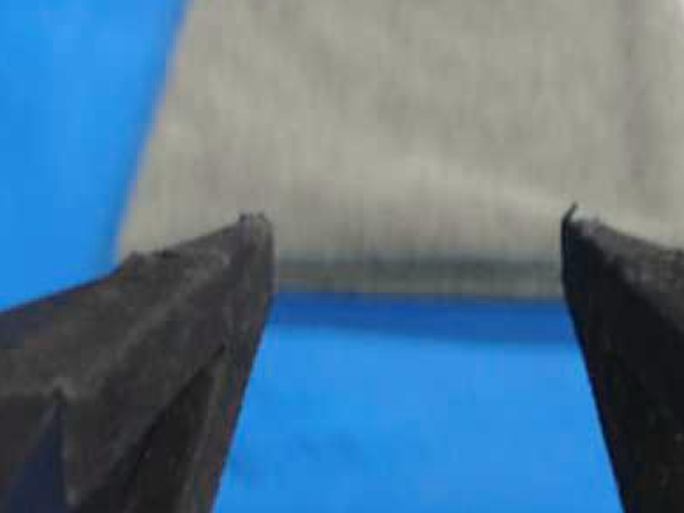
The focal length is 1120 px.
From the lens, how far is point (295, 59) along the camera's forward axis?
460mm

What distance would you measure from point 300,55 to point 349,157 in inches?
2.47

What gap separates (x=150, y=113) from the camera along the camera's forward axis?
17.52 inches

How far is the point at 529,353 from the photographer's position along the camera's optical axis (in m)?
0.378

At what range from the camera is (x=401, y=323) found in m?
0.386

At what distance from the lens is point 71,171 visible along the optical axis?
1.393 ft

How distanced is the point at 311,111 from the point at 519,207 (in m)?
0.093

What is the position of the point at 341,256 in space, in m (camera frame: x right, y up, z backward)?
(0.000, 0.000, -0.396)

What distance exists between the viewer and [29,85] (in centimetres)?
45.5

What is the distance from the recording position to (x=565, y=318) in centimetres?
38.7

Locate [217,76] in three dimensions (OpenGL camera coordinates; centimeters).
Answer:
(-5.0, 7.3, -45.4)

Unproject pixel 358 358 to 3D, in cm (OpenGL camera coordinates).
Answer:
(0.6, -3.4, -37.7)

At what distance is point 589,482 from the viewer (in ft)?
1.140

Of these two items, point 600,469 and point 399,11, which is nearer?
point 600,469

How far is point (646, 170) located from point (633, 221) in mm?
26

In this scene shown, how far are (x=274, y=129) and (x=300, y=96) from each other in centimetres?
2.1

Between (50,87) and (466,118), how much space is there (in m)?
0.167

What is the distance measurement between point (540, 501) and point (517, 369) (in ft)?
0.157

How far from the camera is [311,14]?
478 millimetres
